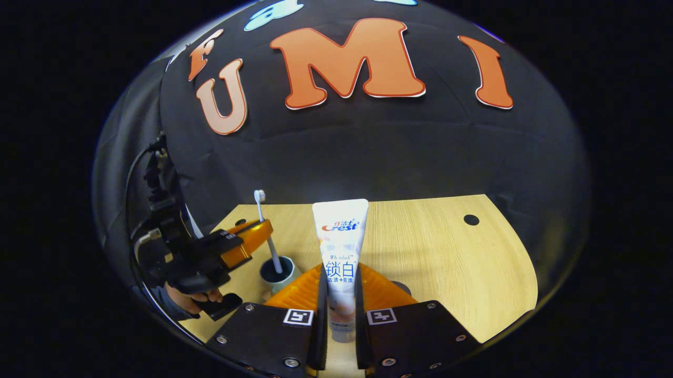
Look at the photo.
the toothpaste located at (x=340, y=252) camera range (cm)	12.5
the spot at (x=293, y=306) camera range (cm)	7.6
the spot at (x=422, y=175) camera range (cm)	43.6
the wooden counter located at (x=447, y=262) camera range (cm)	28.4
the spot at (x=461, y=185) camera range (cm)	42.7
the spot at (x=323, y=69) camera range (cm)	28.0
